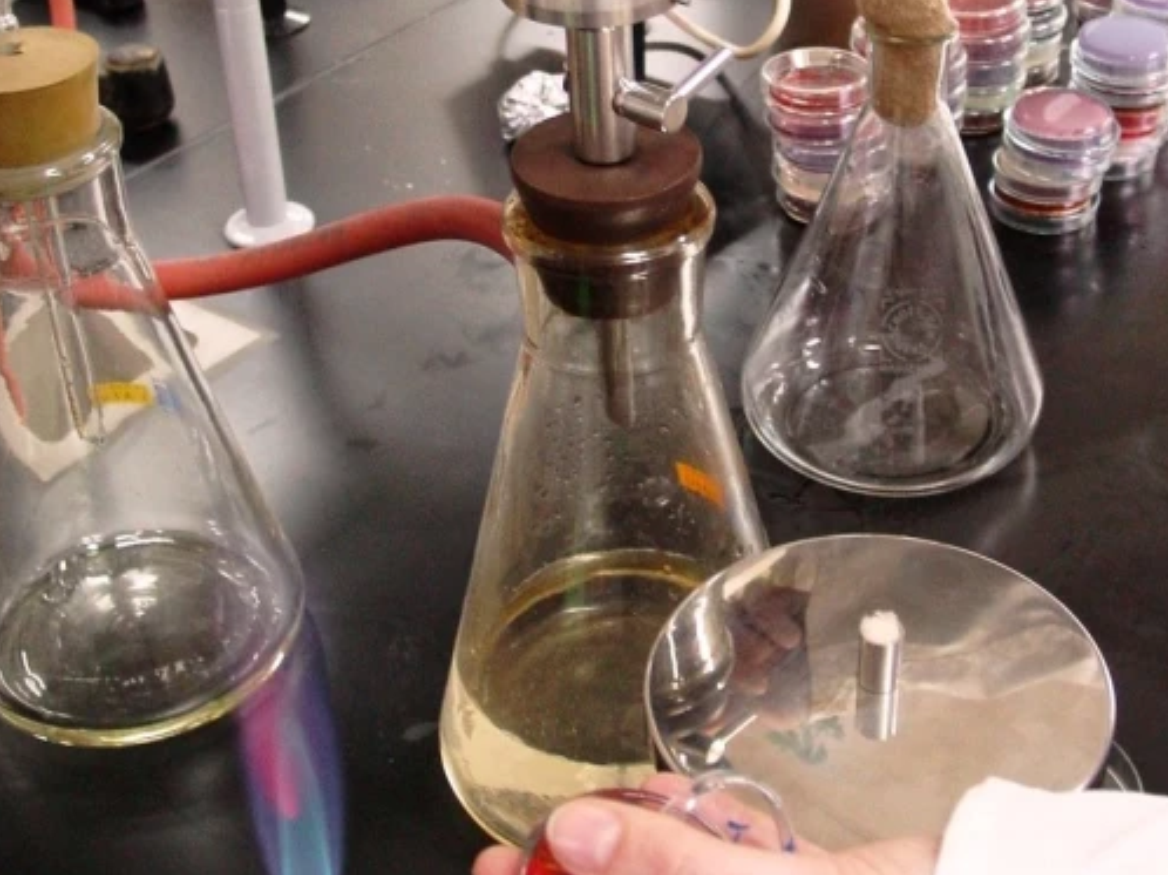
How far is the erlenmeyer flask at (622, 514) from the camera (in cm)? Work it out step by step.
Edges: (701, 184), (622, 783)
Actual size ≈ 18.3 cm
Size in the image = sqrt((701 - 622)^2 + (783 - 184)^2) = 604 px
Focal length ≈ 1610 px
Distance from the camera = focal length * actual size / size in the image = 1610 * 18.3 / 604 = 48.8 cm
